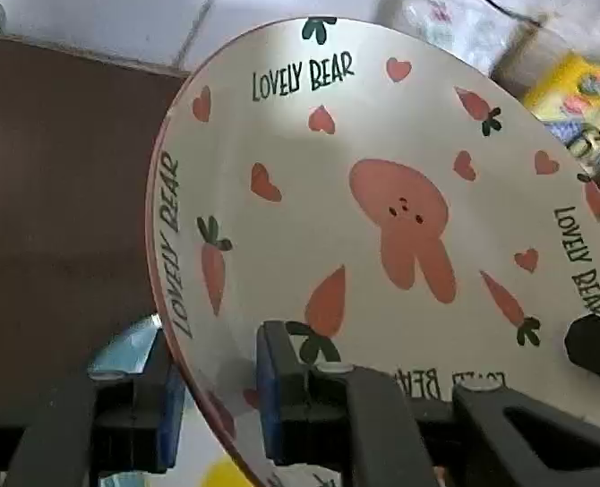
| distance to the spot at (211, 18) minus distance to the spot at (232, 301) (metres) | 0.26 |
| distance camera to the spot at (214, 359) (metres) | 0.15 |
| farther from viewpoint the spot at (42, 1) vs the spot at (308, 59) | spot at (42, 1) |
| the spot at (225, 270) or the spot at (544, 223) farther away | spot at (544, 223) |
